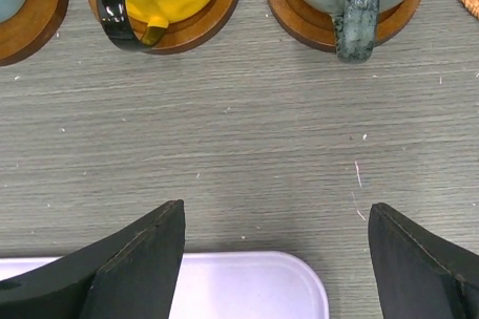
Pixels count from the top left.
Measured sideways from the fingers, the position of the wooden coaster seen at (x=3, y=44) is one hundred ninety-three millimetres left.
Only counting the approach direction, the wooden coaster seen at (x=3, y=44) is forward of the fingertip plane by one hundred sixty-five millimetres.
